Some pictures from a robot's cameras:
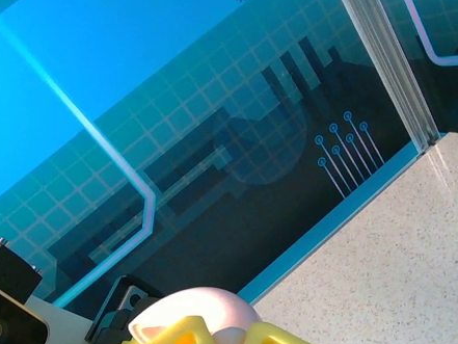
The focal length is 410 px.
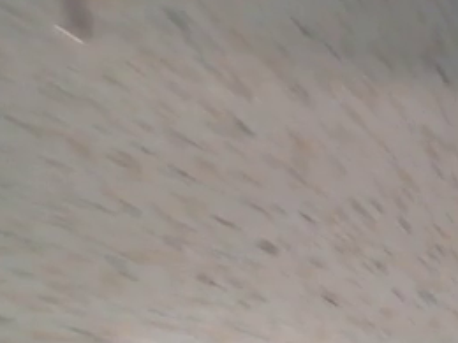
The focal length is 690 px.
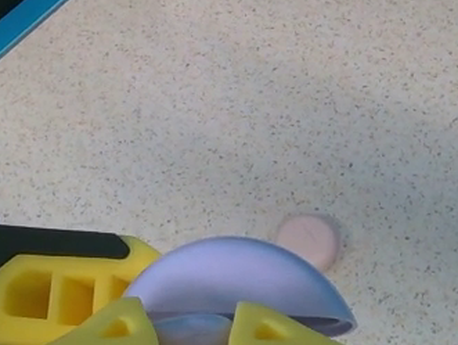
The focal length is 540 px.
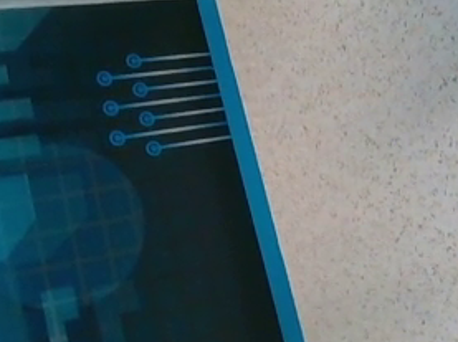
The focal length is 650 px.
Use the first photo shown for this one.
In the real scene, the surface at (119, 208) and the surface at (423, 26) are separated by 585 millimetres, point to point.
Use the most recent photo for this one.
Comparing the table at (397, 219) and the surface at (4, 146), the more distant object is the surface at (4, 146).
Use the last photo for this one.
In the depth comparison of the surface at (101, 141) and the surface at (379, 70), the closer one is the surface at (379, 70).
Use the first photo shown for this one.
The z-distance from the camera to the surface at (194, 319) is 87 millimetres.
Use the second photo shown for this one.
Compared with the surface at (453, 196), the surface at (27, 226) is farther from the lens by 49 millimetres.
